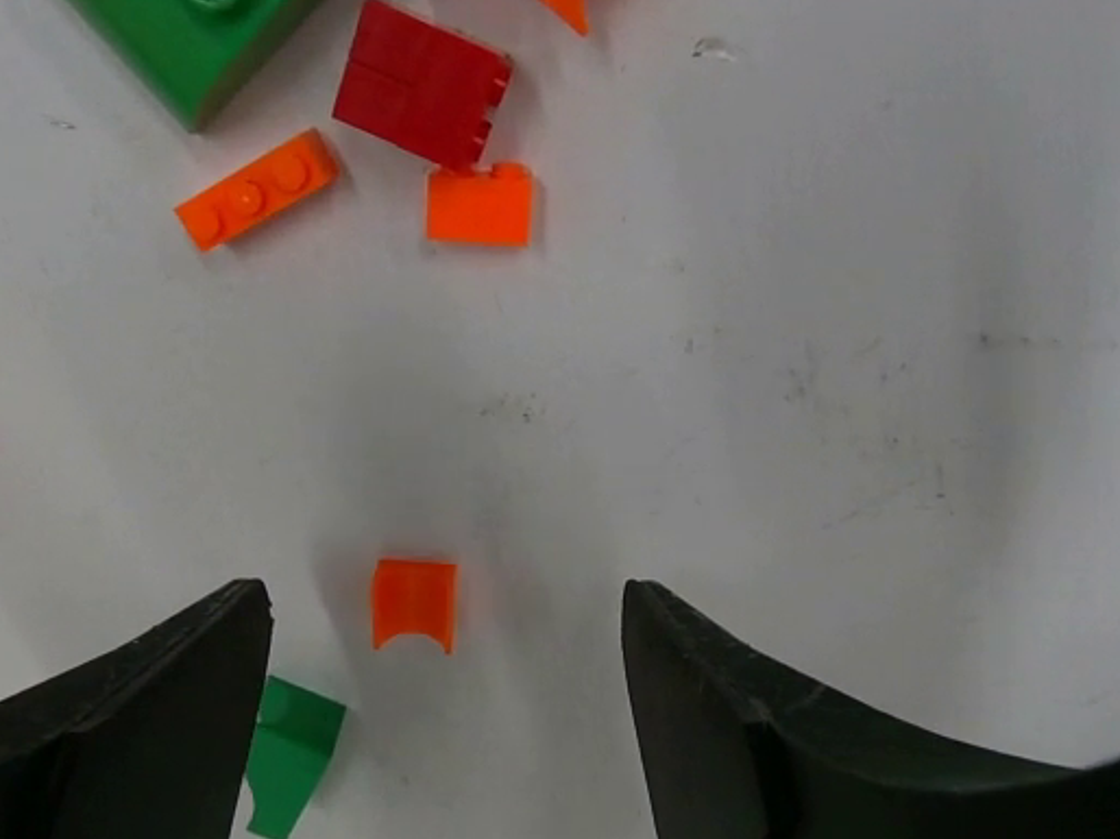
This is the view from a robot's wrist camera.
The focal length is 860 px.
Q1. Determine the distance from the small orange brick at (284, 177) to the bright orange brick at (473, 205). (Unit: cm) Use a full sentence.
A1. The vector from the small orange brick at (284, 177) to the bright orange brick at (473, 205) has a length of 2.8 centimetres.

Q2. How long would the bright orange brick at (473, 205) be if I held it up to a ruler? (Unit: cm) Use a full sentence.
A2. Taking its longest dimension, the bright orange brick at (473, 205) measures about 1.5 centimetres.

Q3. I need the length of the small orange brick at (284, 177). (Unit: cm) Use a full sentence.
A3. In real life, the small orange brick at (284, 177) is about 2.5 centimetres long.

